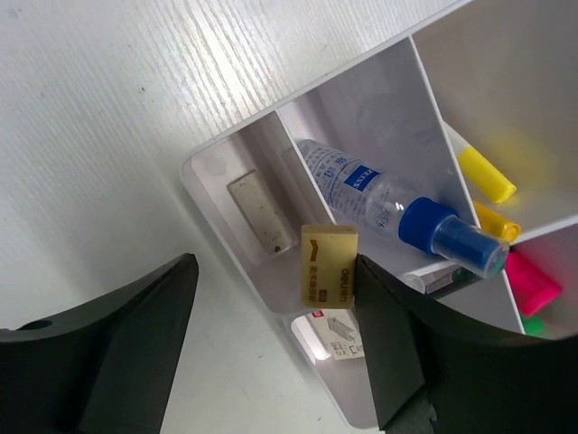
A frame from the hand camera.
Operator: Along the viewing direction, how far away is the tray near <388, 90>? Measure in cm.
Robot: 15.0 centimetres
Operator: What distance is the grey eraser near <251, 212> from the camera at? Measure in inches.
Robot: 9.2 inches
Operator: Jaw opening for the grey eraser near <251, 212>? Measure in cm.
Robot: 2.2 centimetres
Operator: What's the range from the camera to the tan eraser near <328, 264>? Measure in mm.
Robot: 142 millimetres
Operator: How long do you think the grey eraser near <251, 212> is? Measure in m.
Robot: 0.058 metres
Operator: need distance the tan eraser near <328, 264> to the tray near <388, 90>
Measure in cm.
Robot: 7.8 centimetres
